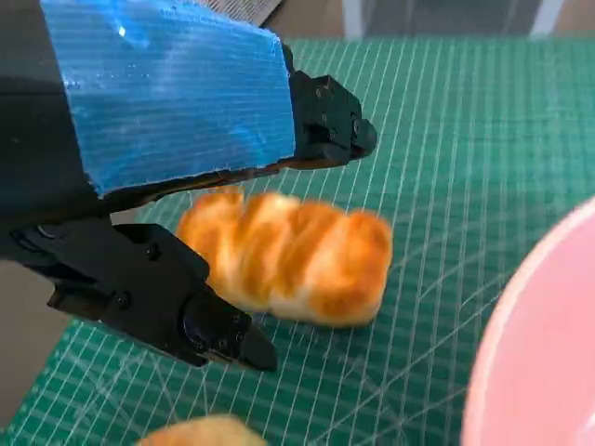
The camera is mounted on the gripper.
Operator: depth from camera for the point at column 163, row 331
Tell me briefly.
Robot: Along the camera's viewing axis, the point at column 163, row 331 is 0.083 m out.
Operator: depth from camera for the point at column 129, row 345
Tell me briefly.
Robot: Along the camera's viewing axis, the point at column 129, row 345 is 0.202 m out.
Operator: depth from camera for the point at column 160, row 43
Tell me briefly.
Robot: Along the camera's viewing axis, the point at column 160, row 43 is 0.060 m out.
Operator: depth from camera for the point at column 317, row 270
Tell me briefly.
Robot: Along the camera's viewing axis, the point at column 317, row 270 is 0.158 m out.
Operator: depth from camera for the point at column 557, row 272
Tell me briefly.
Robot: Along the camera's viewing axis, the point at column 557, row 272 is 0.094 m out.
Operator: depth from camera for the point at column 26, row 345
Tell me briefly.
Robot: Along the camera's viewing axis, the point at column 26, row 345 is 0.214 m out.
